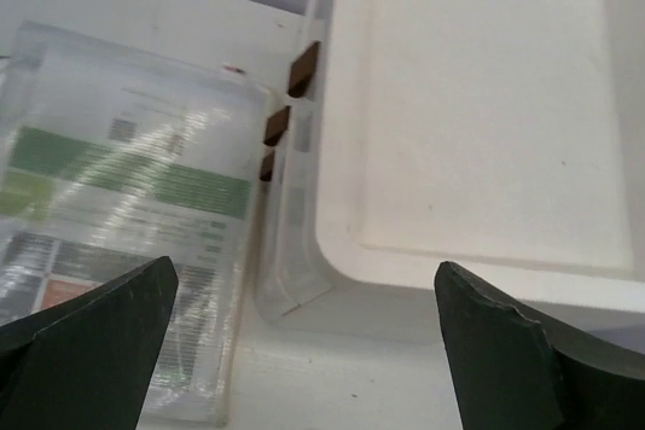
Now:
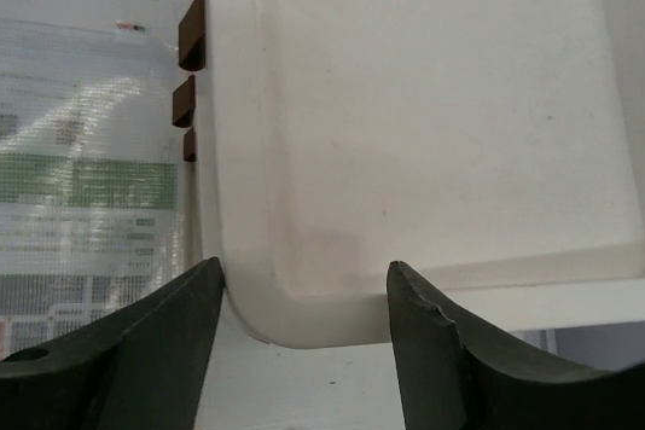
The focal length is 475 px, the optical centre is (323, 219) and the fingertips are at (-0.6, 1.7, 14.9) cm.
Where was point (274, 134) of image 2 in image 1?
[359, 140]
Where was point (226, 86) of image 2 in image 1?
[332, 101]
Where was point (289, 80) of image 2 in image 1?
[373, 106]
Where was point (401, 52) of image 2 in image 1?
[456, 99]
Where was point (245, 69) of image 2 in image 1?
[346, 92]
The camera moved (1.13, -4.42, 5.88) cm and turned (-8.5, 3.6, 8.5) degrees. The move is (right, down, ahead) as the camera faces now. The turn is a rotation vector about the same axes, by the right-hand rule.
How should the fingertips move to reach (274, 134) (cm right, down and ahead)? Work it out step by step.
Match in image 1: (359, 140)
Lens distortion: small
With the camera's turn undone = (359, 140) rotated by (8.5, -3.6, -8.5) degrees = (312, 63)
Shift in y = 63 − 134 = -71 px
Pixels from centre = 63 − 219 = -156 px
Depth = (focal length × move down − pixels from centre × move ahead) / shift = (475 × (-4.42) − (-156) × 5.88) / (-71) = (-2099.5 − (-917.28)) / (-71) = -1182.22 / (-71) = 16.7 cm
Right of the camera = (x − centre x) × depth / focal length = (274 − 323) × 16.7 / 475 = -1.7 cm
Down from the camera = (y − centre y) × depth / focal length = (134 − 219) × 16.7 / 475 = -3.0 cm
From the fingertips = (right, down, depth) − fingertips = (-1.7, -3.0, 16.7) − (-0.6, 1.7, 14.9) = (-1.1, -4.7, 1.8) cm
Between the fingers? no
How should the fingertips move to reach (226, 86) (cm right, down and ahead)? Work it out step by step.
Match in image 1: (332, 101)
Lens distortion: small
With the camera's turn undone = (332, 101) rotated by (8.5, -3.6, -8.5) degrees = (278, 25)
Shift in y = 25 − 86 = -61 px
Pixels from centre = 25 − 219 = -194 px
Depth = (focal length × move down − pixels from centre × move ahead) / shift = (475 × (-4.42) − (-194) × 5.88) / (-61) = (-2099.5 − (-1140.72)) / (-61) = -958.78 / (-61) = 15.7 cm
Right of the camera = (x − centre x) × depth / focal length = (226 − 323) × 15.7 / 475 = -3.2 cm
Down from the camera = (y − centre y) × depth / focal length = (86 − 219) × 15.7 / 475 = -4.4 cm
From the fingertips = (right, down, depth) − fingertips = (-3.2, -4.4, 15.7) − (-0.6, 1.7, 14.9) = (-2.6, -6.1, 0.8) cm
Between the fingers? no
